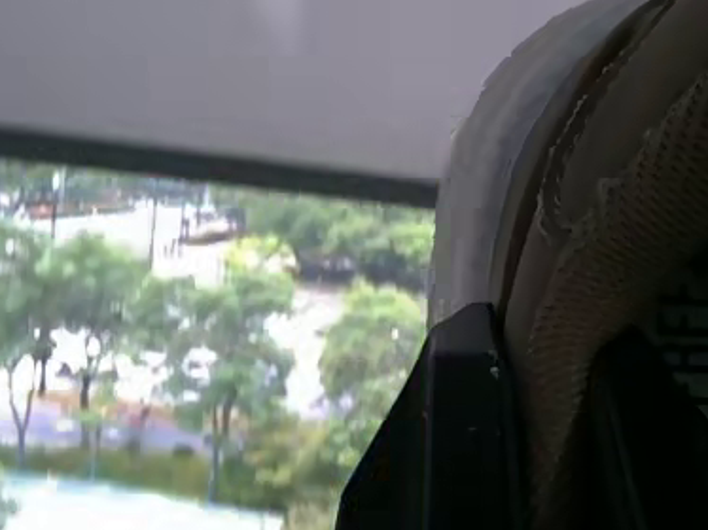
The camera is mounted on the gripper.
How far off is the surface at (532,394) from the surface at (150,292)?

About 80.4 cm apart.

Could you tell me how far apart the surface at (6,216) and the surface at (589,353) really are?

Looks like 83.7 cm.

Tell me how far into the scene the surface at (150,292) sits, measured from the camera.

I'd estimate 84.1 cm.

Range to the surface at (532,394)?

Maybe 7.1 cm.

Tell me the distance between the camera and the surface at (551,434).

It's roughly 7.0 cm from the lens.

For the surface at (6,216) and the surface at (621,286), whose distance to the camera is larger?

The surface at (6,216) sits farther back.

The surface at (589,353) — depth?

Its depth is about 7.1 cm.

